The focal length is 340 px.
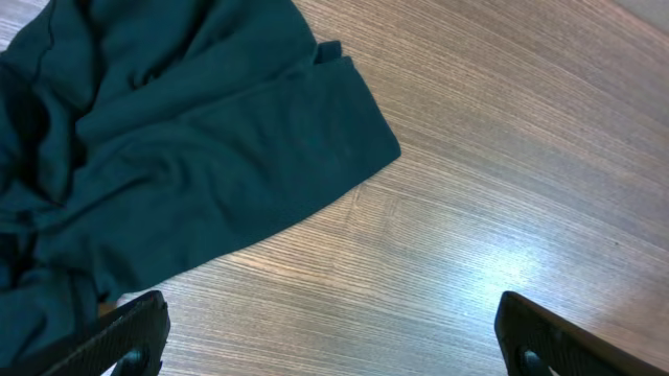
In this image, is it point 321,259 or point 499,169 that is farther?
point 499,169

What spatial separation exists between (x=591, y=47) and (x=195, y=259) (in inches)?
17.48

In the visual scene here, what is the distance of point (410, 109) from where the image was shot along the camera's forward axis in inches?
12.21

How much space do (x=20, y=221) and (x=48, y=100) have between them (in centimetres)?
8.2

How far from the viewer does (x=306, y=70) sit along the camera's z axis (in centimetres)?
27.5

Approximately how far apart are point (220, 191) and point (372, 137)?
0.134 m

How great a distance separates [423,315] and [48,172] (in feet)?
1.024

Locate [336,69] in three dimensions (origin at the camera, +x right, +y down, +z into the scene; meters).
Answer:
(0.001, -0.100, 0.285)

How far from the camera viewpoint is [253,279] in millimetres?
276

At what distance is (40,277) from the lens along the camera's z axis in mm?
216

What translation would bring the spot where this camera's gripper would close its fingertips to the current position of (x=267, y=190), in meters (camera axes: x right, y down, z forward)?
(-0.053, -0.032, 0.176)

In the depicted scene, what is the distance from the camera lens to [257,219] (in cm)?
27.1

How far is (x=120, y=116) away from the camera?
0.771 ft

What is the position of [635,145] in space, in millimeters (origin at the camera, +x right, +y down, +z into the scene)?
(333, -48, 373)

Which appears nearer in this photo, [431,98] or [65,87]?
[65,87]

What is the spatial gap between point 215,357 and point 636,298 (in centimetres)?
44.0

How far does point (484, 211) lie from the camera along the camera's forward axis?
1.072ft

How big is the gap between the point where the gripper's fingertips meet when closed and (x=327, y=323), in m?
0.211

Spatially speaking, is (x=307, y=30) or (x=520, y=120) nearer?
(x=307, y=30)

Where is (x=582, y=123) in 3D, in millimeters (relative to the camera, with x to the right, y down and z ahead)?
(262, -69, 356)

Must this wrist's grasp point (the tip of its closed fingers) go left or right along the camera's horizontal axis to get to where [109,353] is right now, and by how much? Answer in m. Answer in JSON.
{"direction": "left", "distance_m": 0.047}

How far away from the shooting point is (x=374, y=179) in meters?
0.301

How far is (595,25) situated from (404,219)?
0.993ft

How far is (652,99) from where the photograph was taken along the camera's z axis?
1.244ft

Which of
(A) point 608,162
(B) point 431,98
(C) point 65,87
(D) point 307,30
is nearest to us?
(C) point 65,87

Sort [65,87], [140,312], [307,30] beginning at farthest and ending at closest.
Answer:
1. [307,30]
2. [65,87]
3. [140,312]

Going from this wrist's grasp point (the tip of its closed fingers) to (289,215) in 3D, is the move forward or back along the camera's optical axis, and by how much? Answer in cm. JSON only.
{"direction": "forward", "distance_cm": 18.4}
